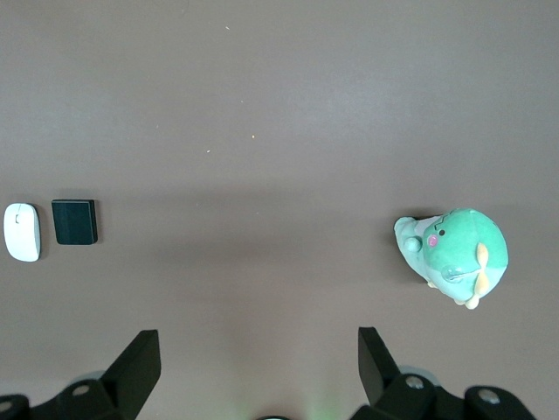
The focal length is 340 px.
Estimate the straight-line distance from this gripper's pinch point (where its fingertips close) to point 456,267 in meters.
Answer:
0.356

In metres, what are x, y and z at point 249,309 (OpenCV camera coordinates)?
(-0.062, 0.187, 0.646)

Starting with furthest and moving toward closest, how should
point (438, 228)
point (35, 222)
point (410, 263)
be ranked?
1. point (35, 222)
2. point (410, 263)
3. point (438, 228)

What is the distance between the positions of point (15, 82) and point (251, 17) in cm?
43.0

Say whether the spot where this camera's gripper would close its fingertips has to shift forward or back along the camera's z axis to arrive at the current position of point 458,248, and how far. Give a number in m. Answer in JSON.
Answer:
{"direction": "forward", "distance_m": 0.266}

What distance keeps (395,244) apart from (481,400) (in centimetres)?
52.9

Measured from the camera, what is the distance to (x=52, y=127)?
60.1 centimetres

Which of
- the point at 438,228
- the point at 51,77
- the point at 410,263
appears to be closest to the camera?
the point at 438,228

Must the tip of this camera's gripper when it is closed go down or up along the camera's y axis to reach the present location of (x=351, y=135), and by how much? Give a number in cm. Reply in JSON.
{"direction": "up", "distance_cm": 18.8}

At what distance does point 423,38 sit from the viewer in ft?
1.755

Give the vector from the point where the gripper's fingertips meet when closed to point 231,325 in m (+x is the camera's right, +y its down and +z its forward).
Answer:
(-0.086, 0.161, 0.491)

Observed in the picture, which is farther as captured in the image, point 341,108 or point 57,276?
point 57,276

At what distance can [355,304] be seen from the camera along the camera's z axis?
631 mm

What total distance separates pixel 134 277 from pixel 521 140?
2.395ft

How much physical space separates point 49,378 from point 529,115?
1041 millimetres

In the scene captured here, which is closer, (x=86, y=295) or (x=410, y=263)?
(x=410, y=263)

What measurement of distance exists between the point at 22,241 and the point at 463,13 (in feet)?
2.820

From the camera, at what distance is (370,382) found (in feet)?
0.436

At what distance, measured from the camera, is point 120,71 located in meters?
0.574

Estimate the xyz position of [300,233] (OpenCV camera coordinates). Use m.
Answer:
(0.033, 0.039, 0.610)

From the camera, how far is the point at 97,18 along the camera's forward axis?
56.0cm

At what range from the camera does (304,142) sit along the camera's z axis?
57.8 cm

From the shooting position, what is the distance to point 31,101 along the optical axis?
0.594 metres

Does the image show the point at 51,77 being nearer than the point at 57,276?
Yes

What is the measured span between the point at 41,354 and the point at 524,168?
0.988 metres

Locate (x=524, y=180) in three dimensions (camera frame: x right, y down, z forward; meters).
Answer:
(0.412, -0.052, 0.568)

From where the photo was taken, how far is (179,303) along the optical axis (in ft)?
2.139
